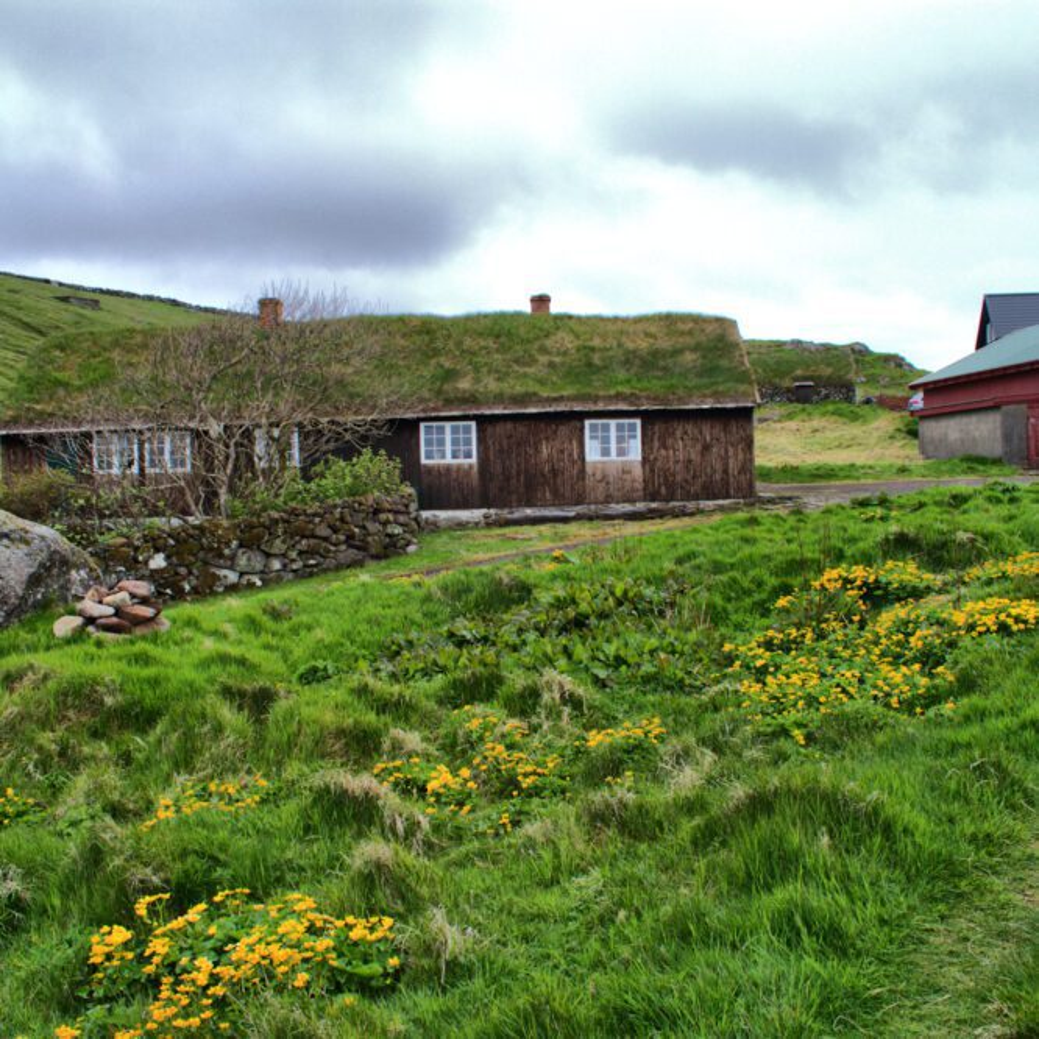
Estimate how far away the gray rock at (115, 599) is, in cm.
1006.2
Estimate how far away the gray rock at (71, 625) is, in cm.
950.0
